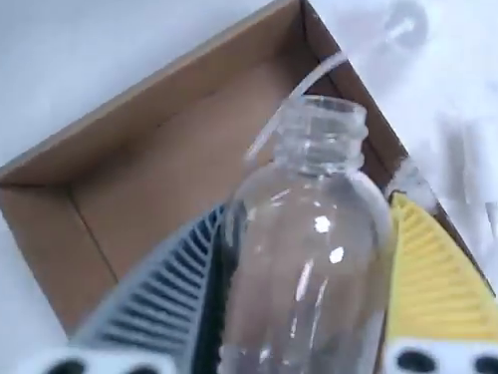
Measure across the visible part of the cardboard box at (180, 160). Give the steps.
Actual size ≈ 14.2 cm
Edge pixels: (25, 256), (287, 94)
Apparent size = sqrt((287 - 25)^2 + (256 - 94)^2) = 308 px
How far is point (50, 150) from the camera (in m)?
0.193
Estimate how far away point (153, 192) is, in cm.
24.2
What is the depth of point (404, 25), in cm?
24.8
